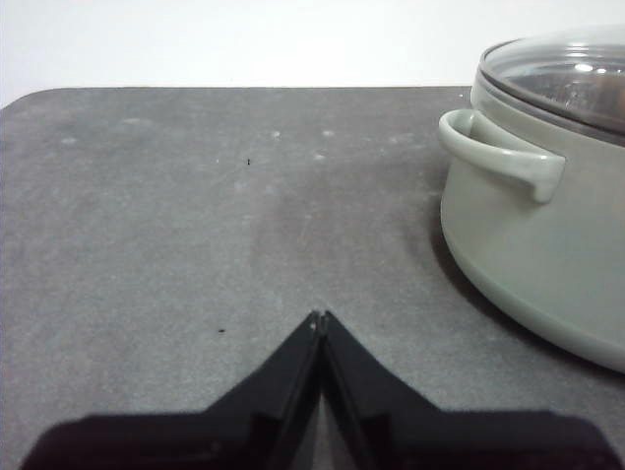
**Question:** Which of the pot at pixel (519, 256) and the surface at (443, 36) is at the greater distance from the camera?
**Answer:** The surface at (443, 36)

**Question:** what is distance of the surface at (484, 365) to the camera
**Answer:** 25.6 centimeters

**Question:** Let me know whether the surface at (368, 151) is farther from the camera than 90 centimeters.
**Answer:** No

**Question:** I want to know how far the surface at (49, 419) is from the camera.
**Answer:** 22.6 centimeters

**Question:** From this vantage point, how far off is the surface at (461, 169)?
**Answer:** 27.5 centimeters

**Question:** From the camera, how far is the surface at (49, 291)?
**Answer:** 30.7 centimeters

